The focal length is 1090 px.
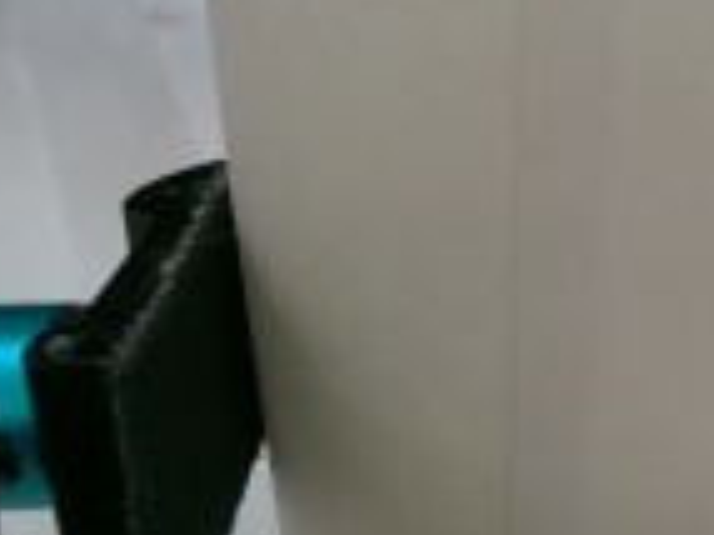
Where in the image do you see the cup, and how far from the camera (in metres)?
[591, 242], 0.071 metres

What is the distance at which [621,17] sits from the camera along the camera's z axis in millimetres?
64

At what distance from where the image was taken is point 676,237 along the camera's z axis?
0.070 meters

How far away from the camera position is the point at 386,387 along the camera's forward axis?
8.4cm

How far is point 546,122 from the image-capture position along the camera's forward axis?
0.068 meters

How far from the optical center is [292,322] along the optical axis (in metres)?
0.089

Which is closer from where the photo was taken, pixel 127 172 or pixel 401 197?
pixel 401 197

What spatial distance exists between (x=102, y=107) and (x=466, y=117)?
0.923 ft

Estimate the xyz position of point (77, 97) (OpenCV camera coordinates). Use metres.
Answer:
(-0.083, -0.051, 0.341)

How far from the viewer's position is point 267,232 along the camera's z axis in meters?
0.087

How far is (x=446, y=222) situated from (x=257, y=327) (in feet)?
0.092

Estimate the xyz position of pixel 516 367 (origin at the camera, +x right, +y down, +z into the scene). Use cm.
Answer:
(1.2, 0.7, 7.7)

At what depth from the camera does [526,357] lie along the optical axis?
0.251 ft

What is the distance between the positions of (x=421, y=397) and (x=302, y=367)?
0.013 m

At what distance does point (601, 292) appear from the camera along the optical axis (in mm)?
73

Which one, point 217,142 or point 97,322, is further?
point 217,142
